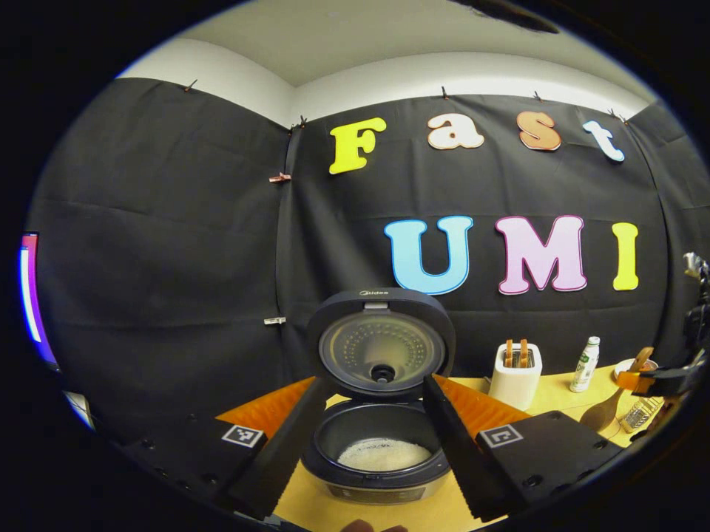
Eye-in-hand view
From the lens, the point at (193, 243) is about 726 mm away.
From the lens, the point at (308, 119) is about 1155 mm away.
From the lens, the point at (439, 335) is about 327 mm away.
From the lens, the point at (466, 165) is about 800 mm away.
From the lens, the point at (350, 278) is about 969 mm away.
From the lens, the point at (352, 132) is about 1000 mm away.
